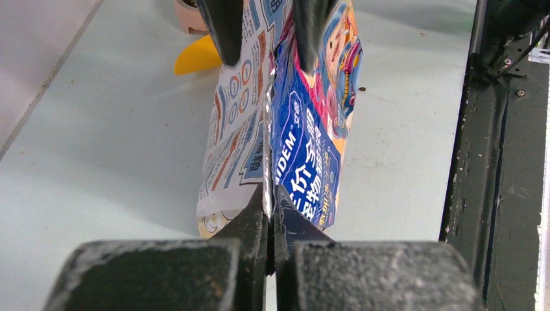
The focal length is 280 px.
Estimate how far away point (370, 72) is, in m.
0.479
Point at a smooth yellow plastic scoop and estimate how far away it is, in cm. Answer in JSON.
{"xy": [199, 58], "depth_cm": 45.3}
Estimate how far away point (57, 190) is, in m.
0.447
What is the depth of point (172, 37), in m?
0.527
